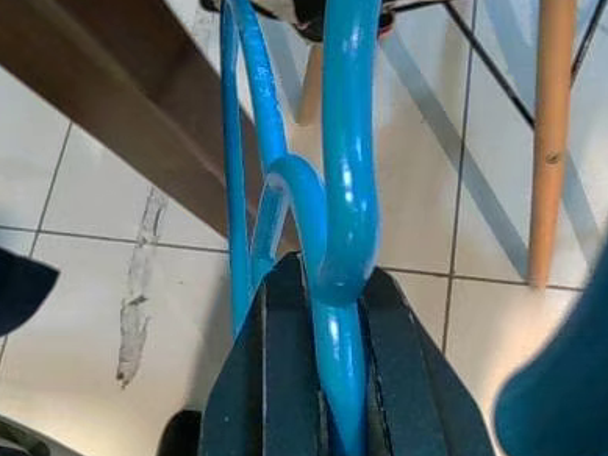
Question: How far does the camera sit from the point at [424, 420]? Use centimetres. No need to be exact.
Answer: It's roughly 7 centimetres from the lens.

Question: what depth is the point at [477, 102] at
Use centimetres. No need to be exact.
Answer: Somewhere near 78 centimetres.

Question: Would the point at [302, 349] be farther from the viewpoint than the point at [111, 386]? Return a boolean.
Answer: false

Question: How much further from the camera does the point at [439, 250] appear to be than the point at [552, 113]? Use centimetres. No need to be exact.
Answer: That's about 24 centimetres.

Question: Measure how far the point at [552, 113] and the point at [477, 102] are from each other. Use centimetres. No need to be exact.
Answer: Around 28 centimetres, point to point.

